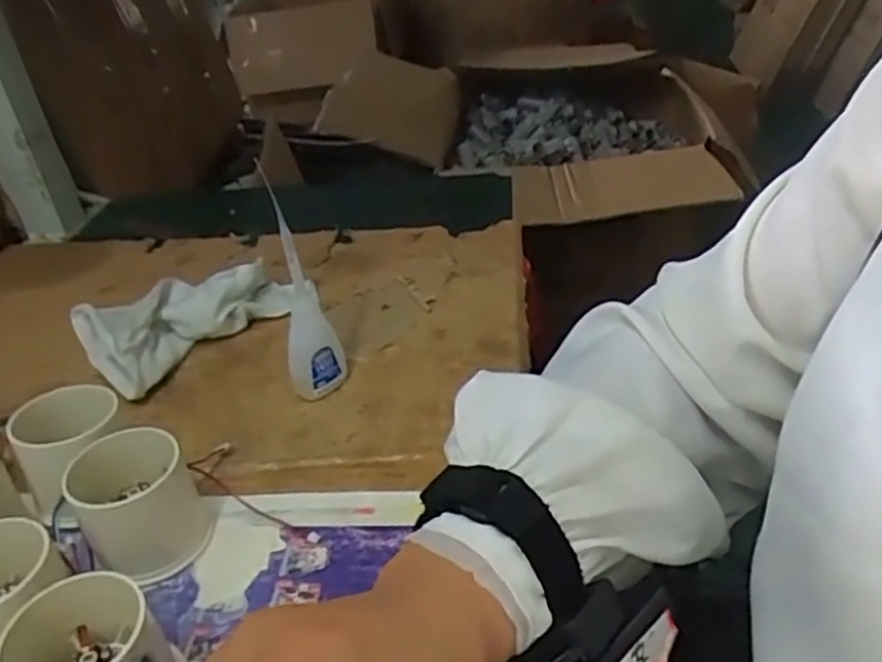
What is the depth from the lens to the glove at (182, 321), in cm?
50.1
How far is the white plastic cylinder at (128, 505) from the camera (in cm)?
34.9
